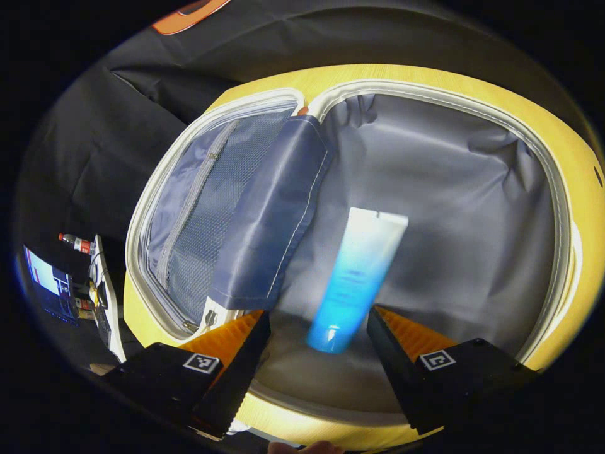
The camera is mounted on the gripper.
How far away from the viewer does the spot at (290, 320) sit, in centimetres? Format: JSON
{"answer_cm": 15}
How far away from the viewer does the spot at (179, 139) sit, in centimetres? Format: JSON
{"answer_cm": 22}
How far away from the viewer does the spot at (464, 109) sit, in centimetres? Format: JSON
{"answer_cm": 10}
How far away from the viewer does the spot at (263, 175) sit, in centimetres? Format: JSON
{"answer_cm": 12}
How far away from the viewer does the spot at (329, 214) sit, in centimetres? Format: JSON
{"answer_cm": 16}
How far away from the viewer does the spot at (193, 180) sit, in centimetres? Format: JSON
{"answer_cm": 21}
